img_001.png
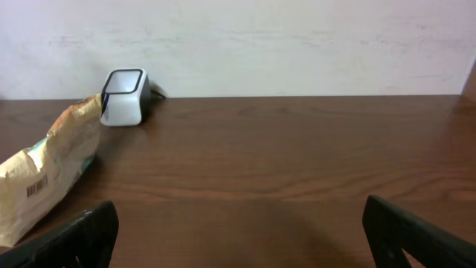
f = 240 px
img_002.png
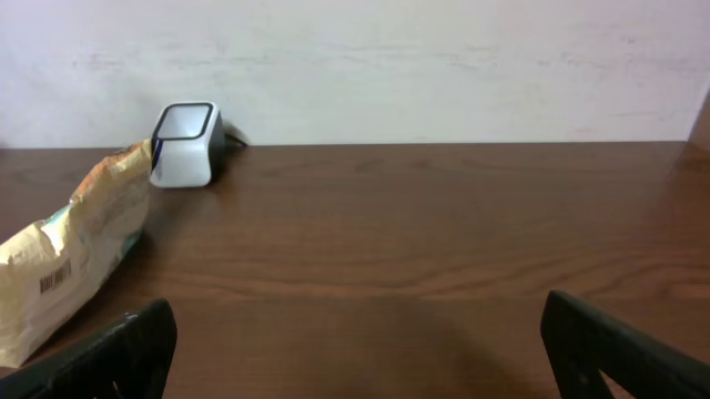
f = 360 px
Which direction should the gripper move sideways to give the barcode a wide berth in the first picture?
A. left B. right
B.
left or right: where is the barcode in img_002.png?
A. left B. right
A.
